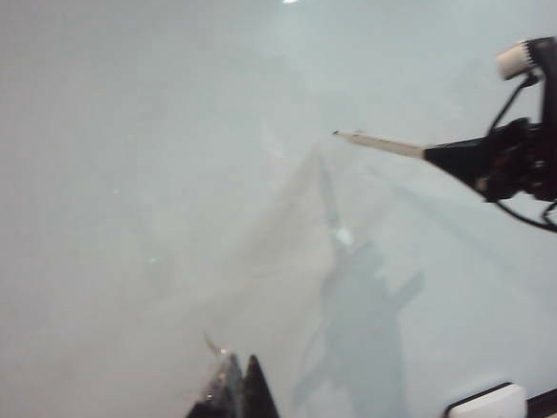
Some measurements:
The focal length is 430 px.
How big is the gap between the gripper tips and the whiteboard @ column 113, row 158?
43.2 centimetres
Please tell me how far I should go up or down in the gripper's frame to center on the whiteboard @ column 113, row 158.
down by 11.6 centimetres
